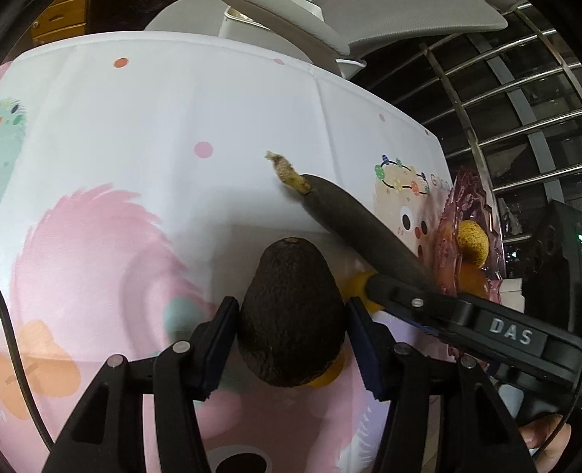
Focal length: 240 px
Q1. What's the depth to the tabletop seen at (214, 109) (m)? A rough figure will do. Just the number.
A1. 0.15

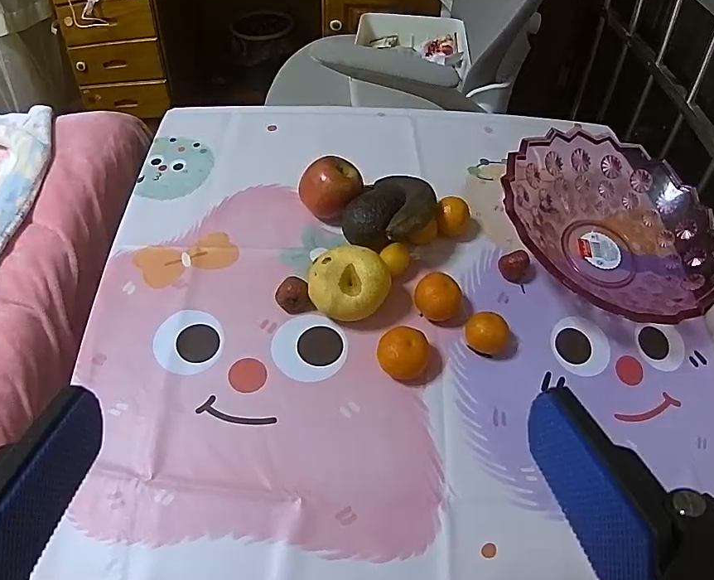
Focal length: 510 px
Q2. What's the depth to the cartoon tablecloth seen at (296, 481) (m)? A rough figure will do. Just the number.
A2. 0.39

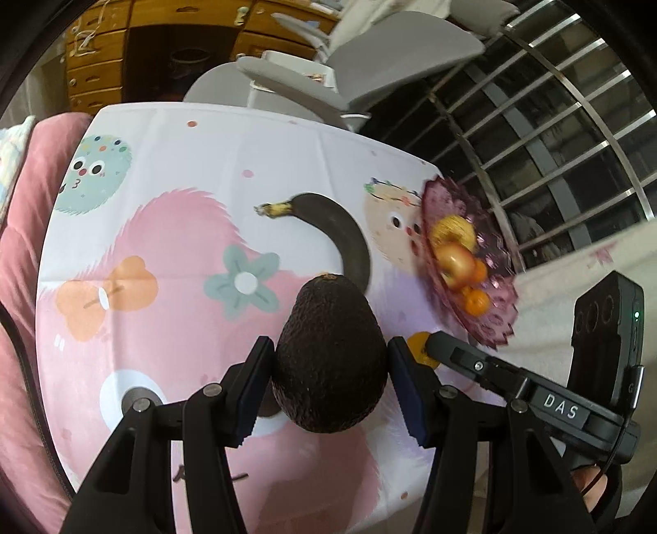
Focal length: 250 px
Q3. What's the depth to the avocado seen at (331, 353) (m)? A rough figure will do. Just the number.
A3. 0.10

